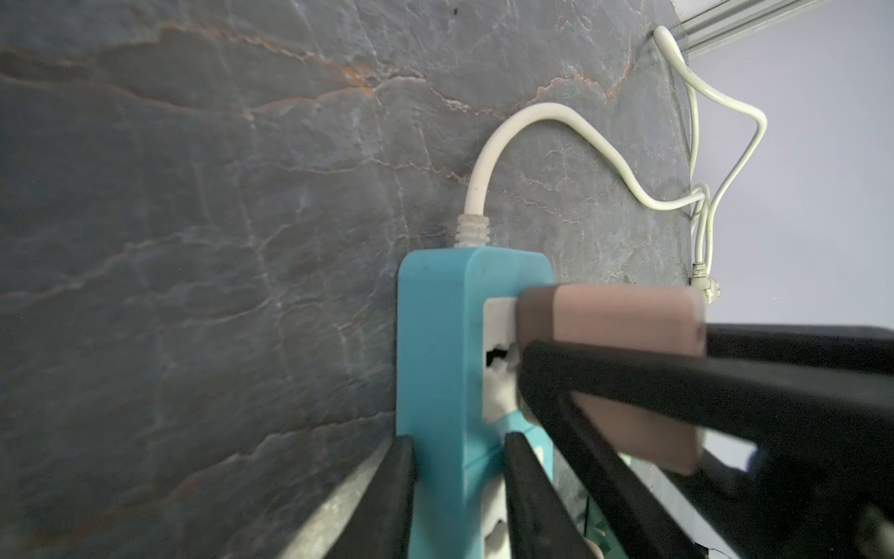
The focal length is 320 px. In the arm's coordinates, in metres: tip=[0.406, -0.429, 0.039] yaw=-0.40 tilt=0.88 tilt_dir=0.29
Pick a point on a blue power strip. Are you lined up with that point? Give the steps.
Blue power strip: at (430, 339)
Where the gripper would land if it went straight down: (450, 456)
Gap right in the image ≈ -0.008 m
Gap up in the image ≈ 0.034 m
Image right, in the arm's axes = (cos(yaw), sin(yaw)) = (cos(-0.40), sin(-0.40)) = (0.921, -0.389)
Image up, in the arm's axes = (-sin(yaw), cos(yaw)) = (0.389, 0.921)
Move = gap right × image right + gap up × image up = -0.008 × (0.921, -0.389) + 0.034 × (0.389, 0.921) = (0.006, 0.034) m
Goal = tip + move = (0.406, -0.429) + (0.006, 0.034) = (0.412, -0.395) m
Distance to move = √(0.006² + 0.034²) = 0.035 m
Lined up (within 0.02 m)? 0.035 ≥ 0.02, so no
